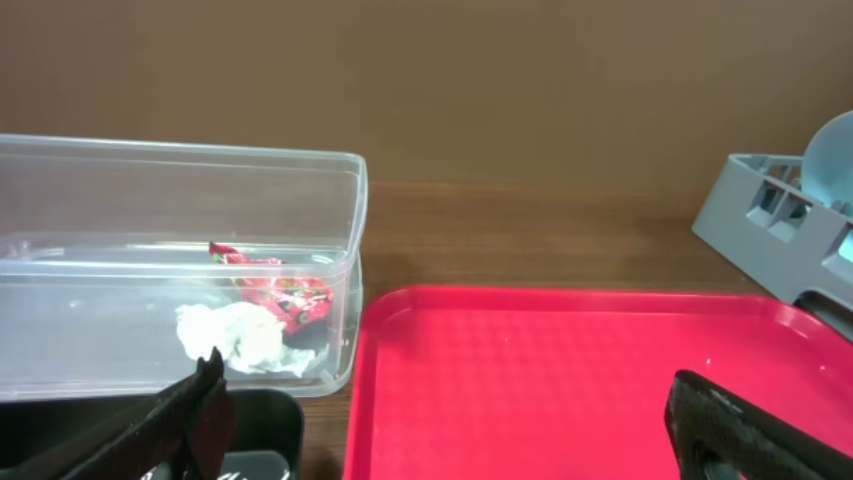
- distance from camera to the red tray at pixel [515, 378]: 32.6 cm.
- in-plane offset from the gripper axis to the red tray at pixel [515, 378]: 4.7 cm to the right / 16.5 cm down.
